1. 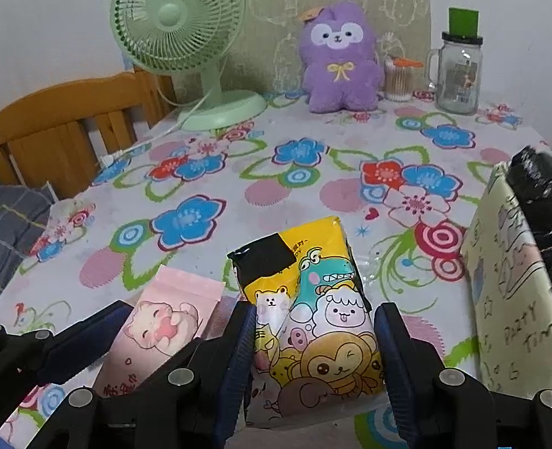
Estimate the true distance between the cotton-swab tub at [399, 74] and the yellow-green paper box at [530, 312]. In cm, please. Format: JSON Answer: {"result_cm": 53.3}
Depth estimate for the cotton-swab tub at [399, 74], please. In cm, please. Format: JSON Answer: {"result_cm": 54.0}
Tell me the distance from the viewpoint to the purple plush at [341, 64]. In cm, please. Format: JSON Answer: {"result_cm": 51.6}
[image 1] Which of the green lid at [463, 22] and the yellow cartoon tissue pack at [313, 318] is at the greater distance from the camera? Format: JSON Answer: {"result": "green lid"}
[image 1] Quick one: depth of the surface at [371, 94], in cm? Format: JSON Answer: {"result_cm": 53.2}
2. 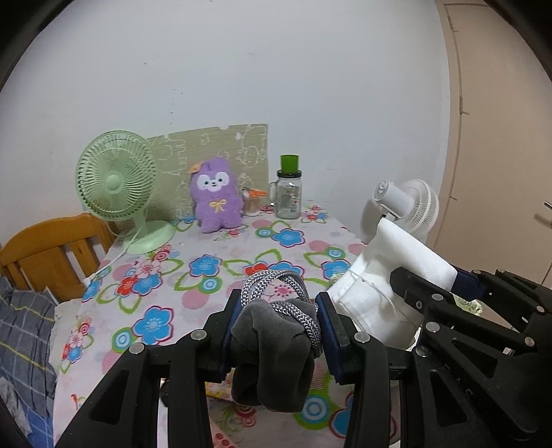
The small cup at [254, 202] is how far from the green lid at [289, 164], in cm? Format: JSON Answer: {"result_cm": 15.8}
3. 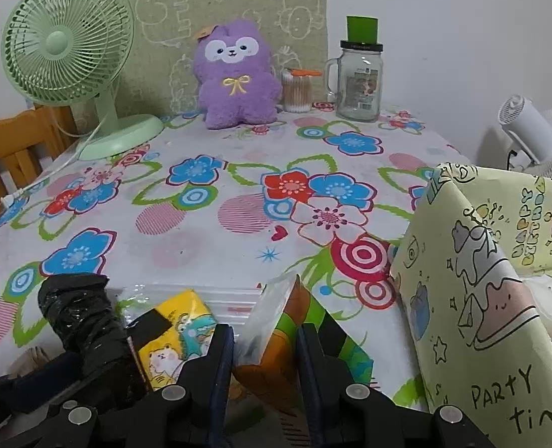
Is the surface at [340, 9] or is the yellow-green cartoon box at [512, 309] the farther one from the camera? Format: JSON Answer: {"result": "surface at [340, 9]"}
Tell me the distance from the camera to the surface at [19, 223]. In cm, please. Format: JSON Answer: {"result_cm": 30.8}
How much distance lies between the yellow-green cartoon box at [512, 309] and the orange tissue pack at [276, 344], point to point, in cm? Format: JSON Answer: {"result_cm": 8.5}
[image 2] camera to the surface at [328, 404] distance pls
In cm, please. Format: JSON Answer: {"result_cm": 19.8}
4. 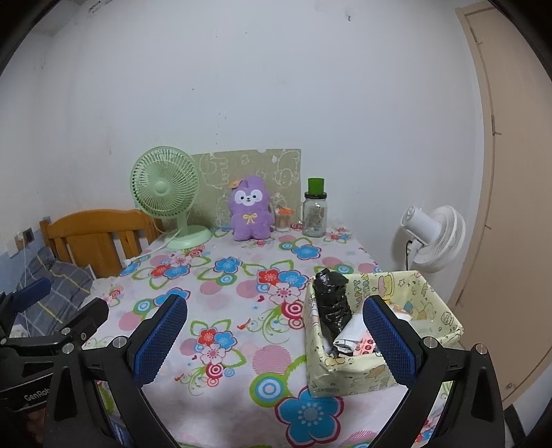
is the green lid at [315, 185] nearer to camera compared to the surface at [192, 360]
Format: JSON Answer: {"result": false}
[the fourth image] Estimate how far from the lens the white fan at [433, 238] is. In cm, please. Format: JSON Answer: {"result_cm": 64.6}
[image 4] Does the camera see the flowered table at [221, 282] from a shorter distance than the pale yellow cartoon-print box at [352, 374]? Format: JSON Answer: {"result": false}
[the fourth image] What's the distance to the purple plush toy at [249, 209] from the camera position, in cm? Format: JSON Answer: {"result_cm": 66.4}
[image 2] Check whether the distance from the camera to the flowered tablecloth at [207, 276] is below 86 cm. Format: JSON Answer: {"result": true}
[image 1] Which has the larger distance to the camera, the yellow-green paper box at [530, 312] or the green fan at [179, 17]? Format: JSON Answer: {"result": "green fan"}
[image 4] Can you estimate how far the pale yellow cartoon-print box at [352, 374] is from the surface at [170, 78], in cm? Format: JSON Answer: {"result_cm": 95.7}
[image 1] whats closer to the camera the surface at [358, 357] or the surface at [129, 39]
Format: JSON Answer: {"result": "surface at [358, 357]"}
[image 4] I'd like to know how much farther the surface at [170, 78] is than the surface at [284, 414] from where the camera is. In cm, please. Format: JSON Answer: {"result_cm": 37.2}
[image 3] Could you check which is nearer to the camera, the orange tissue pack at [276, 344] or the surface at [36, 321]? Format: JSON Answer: {"result": "orange tissue pack at [276, 344]"}
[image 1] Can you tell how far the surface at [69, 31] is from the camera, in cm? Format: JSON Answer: {"result_cm": 64.7}
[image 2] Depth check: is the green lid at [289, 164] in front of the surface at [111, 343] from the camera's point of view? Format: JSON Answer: {"result": false}
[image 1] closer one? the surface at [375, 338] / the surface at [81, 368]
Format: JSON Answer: {"result": "surface at [375, 338]"}
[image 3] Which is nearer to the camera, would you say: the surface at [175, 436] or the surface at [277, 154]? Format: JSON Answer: {"result": "surface at [175, 436]"}
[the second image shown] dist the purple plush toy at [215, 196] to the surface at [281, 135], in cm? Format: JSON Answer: {"result_cm": 30.2}
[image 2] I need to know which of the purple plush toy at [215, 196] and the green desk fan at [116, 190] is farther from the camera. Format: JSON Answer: {"result": "purple plush toy"}
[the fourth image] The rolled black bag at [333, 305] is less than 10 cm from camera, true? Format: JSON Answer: {"result": false}
